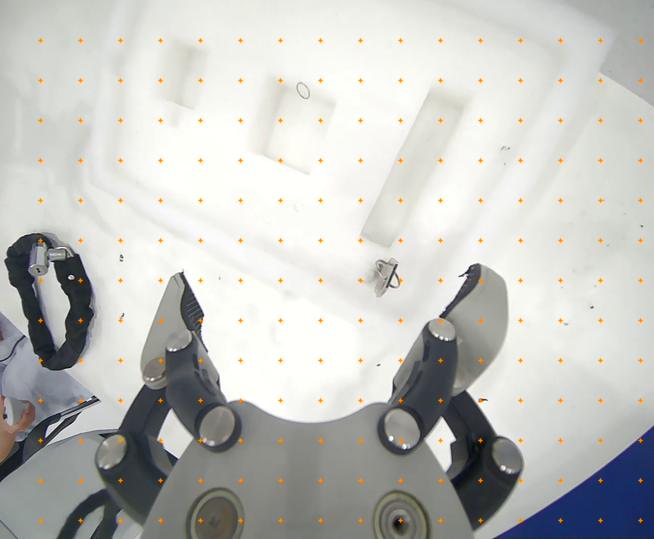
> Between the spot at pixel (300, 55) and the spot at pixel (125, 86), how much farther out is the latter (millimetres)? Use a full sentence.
The front-to-back separation from the spot at pixel (300, 55) back to the spot at pixel (125, 86) is 36 mm.
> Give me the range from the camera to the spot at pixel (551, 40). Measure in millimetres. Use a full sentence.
The spot at pixel (551, 40) is at a depth of 102 mm.
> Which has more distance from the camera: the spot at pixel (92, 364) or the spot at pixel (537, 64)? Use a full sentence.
Out of the spot at pixel (537, 64) and the spot at pixel (92, 364), the one further from the camera is the spot at pixel (92, 364).
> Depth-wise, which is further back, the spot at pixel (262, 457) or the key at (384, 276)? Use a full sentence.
Between the spot at pixel (262, 457) and the key at (384, 276), the more distant from the lens is the key at (384, 276).
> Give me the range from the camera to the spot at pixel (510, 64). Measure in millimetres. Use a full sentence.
Along the camera's viewing axis, the spot at pixel (510, 64) is 112 mm out.
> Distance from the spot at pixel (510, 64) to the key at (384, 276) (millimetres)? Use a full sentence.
The direct distance between the key at (384, 276) and the spot at pixel (510, 64) works out to 132 mm.
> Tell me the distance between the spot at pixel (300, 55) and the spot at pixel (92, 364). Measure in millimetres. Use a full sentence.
The real-world distance between the spot at pixel (300, 55) and the spot at pixel (92, 364) is approximately 495 mm.
